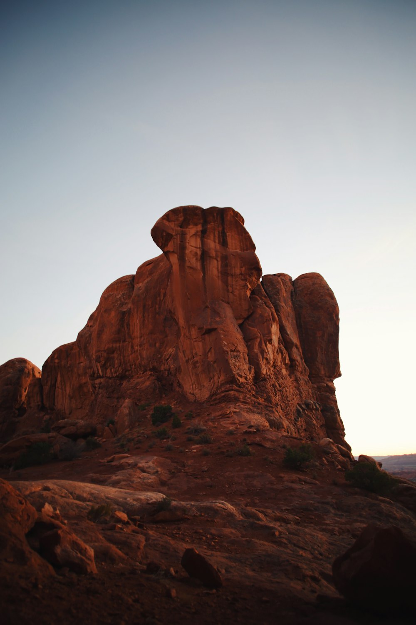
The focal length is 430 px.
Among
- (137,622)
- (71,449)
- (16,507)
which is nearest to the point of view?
(137,622)

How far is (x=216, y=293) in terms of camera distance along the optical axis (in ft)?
81.9

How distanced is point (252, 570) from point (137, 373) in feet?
74.7

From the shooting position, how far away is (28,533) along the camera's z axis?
577cm

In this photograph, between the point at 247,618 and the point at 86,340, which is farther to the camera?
the point at 86,340

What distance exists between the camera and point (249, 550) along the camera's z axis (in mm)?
8219

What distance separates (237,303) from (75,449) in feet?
38.6

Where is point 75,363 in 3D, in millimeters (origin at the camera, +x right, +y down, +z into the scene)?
(-11783, 4532, 38375)

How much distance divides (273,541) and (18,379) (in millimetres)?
37399

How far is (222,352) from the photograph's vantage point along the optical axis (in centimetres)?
2266

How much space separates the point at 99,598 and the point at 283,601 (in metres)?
2.62

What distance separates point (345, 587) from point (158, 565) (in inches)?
102

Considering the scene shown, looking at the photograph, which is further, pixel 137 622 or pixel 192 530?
pixel 192 530

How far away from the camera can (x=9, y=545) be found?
200 inches

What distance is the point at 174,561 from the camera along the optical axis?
22.1 feet

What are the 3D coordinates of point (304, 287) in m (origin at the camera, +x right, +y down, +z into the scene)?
(7.89, -2.03, 35.34)

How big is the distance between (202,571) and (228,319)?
60.7 ft

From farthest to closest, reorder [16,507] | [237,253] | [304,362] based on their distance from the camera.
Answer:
[304,362] → [237,253] → [16,507]

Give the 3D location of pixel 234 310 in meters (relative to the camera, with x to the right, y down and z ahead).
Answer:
(1.55, -0.11, 25.34)

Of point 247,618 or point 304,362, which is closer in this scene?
point 247,618

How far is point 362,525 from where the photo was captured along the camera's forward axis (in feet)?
36.8

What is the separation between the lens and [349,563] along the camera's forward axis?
235 inches

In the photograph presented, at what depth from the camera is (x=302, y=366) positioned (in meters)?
31.0
